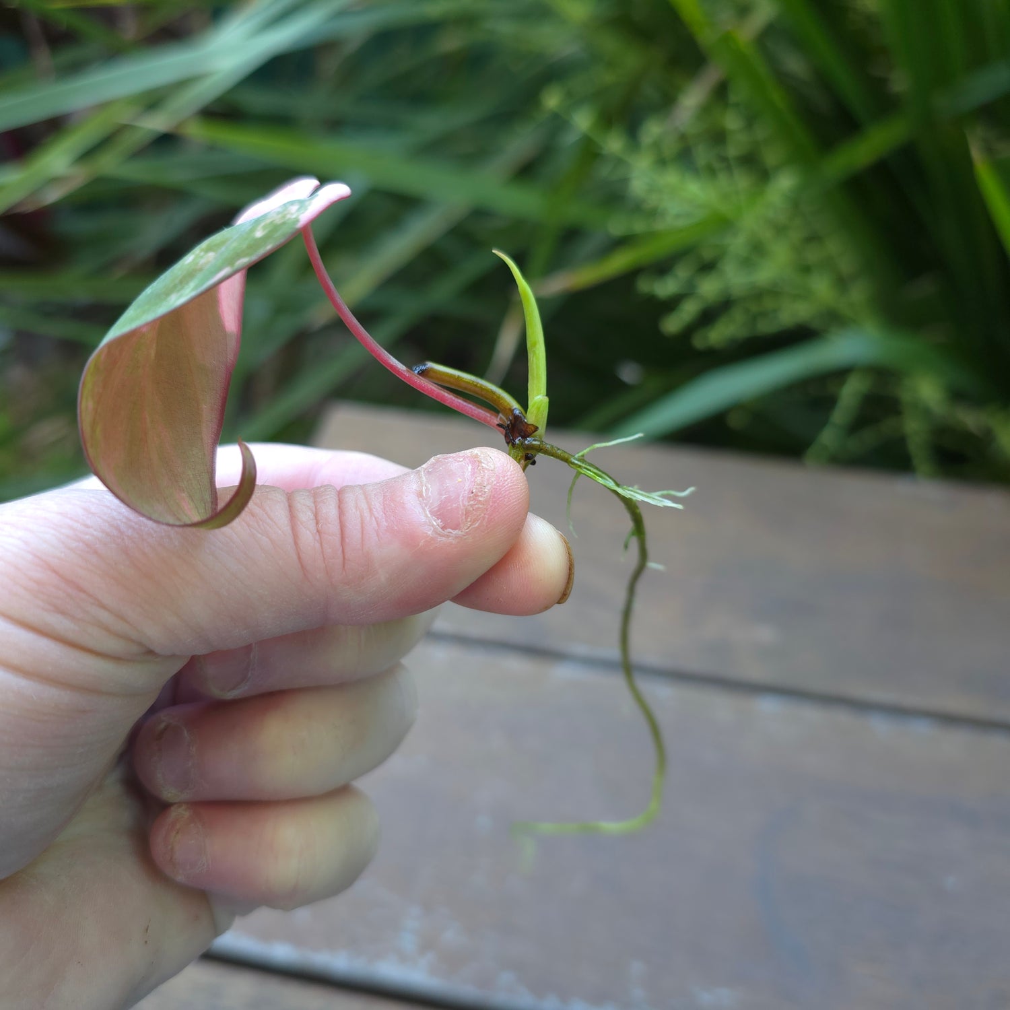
how far the plant cutting seen at (194, 375) from the green leaf in background seen at (786, 375)
Give it in centimeters. Reply in plain English. Around 27.5 centimetres, point to point.
Estimate the distance between the camera and the pink petiole seen at (383, 353). Give it in centimeters. Reply in plain English. I'd say 24.2 centimetres.
Tell me the distance between the camera and the green leaf in background seen at (786, 375). Give it in centimeters. Reply in plain English. Estimated at 45.3 centimetres.
